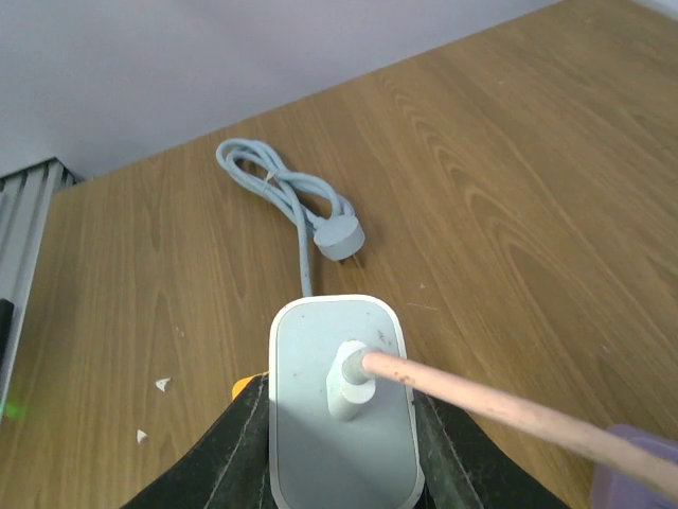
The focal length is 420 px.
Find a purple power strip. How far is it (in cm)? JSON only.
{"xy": [616, 490], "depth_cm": 18.0}
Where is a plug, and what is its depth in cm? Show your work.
Pixel: (340, 235)
Edge pixels: (319, 247), (360, 227)
Apparent span = sqrt((360 - 319)^2 + (247 - 227)^2) = 46 px
Actual span ≈ 3.3 cm
Depth = focal length * actual span / apparent span = 420 * 3.3 / 46 = 30.1 cm
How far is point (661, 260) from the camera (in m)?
0.28
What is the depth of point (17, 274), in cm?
41.1
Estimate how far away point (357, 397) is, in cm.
7.2
